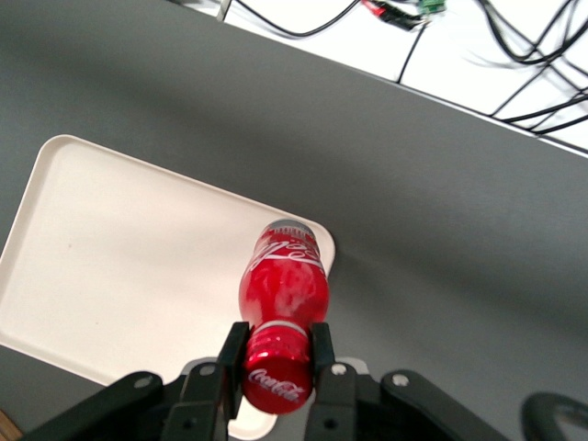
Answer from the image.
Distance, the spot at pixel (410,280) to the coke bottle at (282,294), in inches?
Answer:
11.3 in.
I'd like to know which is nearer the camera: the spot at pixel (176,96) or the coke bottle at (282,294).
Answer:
The coke bottle at (282,294).
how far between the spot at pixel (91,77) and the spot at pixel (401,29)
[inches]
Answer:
15.2 in.
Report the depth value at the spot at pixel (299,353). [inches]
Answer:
4.9 in.
